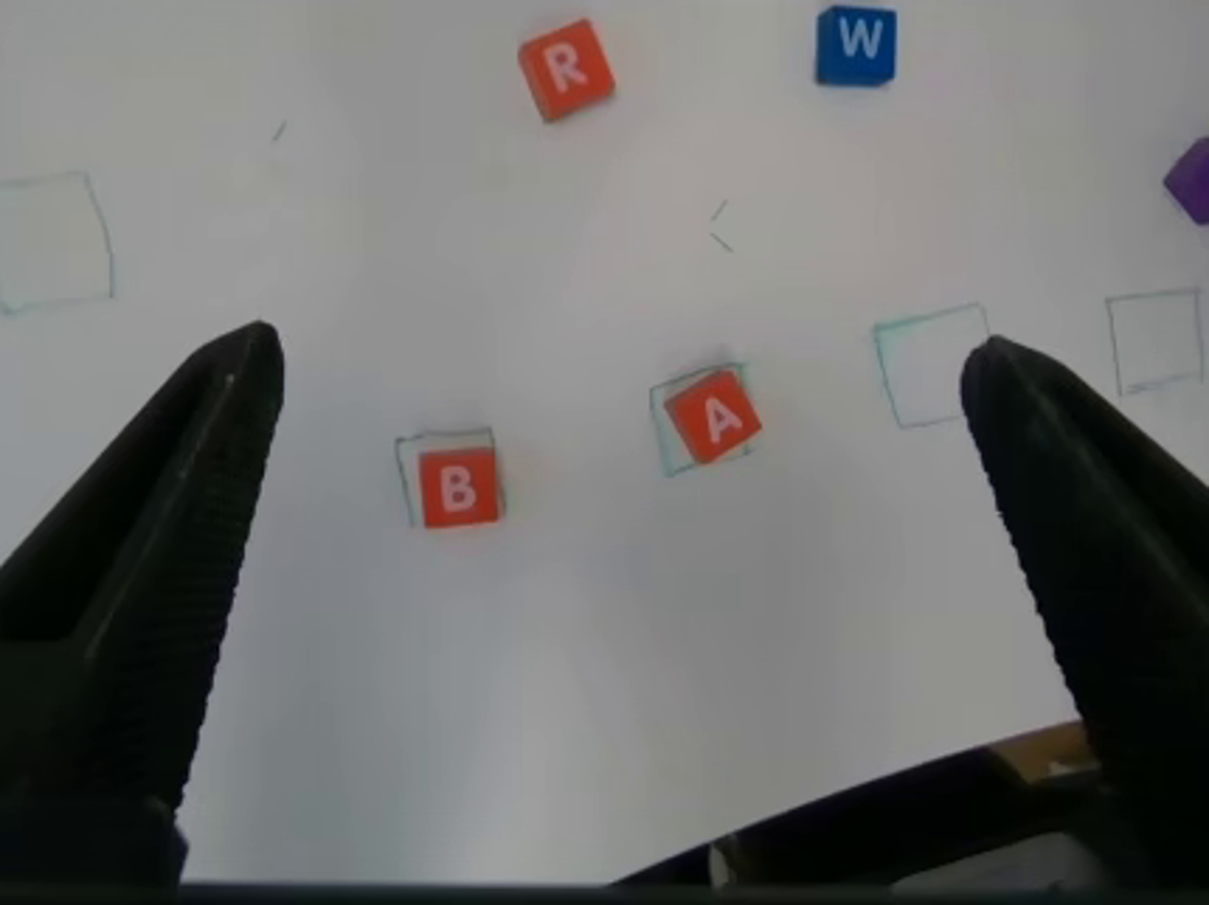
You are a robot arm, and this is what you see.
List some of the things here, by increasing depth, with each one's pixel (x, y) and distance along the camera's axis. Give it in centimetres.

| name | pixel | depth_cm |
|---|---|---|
| red letter cube | [566, 71] | 36.3 |
| red letter cube | [456, 487] | 36.7 |
| red letter cube | [712, 417] | 38.3 |
| blue letter cube | [856, 46] | 38.3 |

